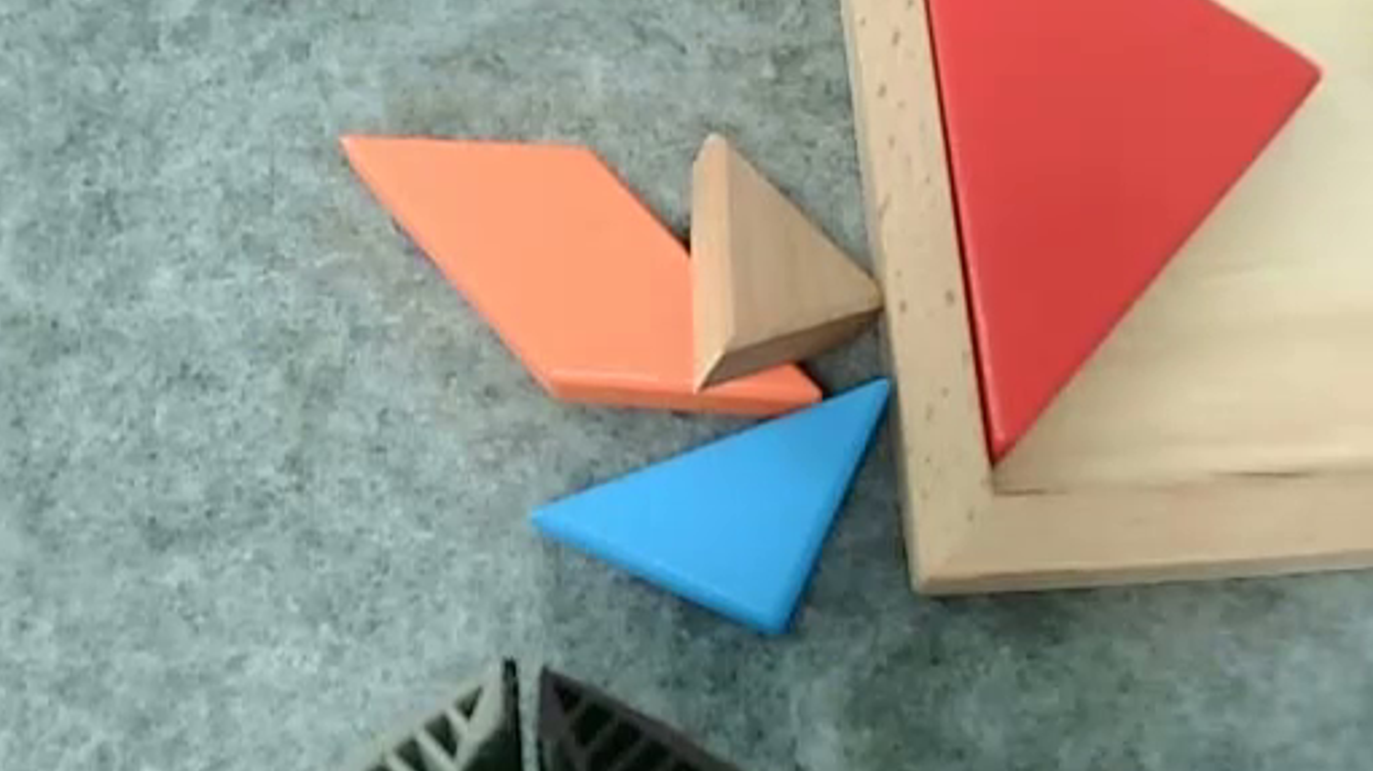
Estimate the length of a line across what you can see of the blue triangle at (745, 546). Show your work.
True size ≈ 2.5 cm
Edges: (707, 444), (778, 633)
Size in the image = sqrt((778 - 707)^2 + (633 - 444)^2) = 202 px
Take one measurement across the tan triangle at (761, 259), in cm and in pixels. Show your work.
True size ≈ 2.0 cm
Edges: (690, 262), (849, 257)
Size in the image = sqrt((849 - 690)^2 + (262 - 257)^2) = 159 px
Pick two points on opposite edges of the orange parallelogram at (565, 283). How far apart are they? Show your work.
True size ≈ 2.7 cm
Edges: (502, 343), (647, 206)
Size in the image = sqrt((647 - 502)^2 + (343 - 206)^2) = 199 px
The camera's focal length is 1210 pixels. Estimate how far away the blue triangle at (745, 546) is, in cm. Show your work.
Depth = focal length * true size / size in the image = 1210 * 2.5 / 202 = 15.0 cm
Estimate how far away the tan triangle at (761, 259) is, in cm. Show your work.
Depth = focal length * true size / size in the image = 1210 * 2.0 / 159 = 15.2 cm
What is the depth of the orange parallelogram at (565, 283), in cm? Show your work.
Depth = focal length * true size / size in the image = 1210 * 2.7 / 199 = 16.4 cm
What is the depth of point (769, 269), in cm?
15.0
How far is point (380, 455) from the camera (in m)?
0.16
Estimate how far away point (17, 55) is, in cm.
18.5
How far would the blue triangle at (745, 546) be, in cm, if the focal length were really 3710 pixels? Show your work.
Depth = focal length * true size / size in the image = 3710 * 2.5 / 202 = 45.9 cm
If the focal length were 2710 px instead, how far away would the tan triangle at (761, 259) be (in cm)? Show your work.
Depth = focal length * true size / size in the image = 2710 * 2.0 / 159 = 34.1 cm
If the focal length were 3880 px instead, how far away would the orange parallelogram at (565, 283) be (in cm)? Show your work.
Depth = focal length * true size / size in the image = 3880 * 2.7 / 199 = 52.6 cm
